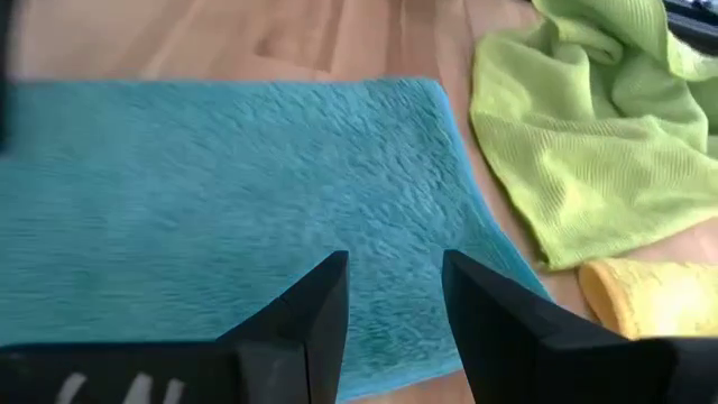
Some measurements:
Question: To centre the yellow towel at column 652, row 299 in the next shot, should the wrist yaw left or right?
Answer: right

Question: Would a person facing the camera need to reach to their left to get the yellow towel at column 652, row 299?
Answer: yes

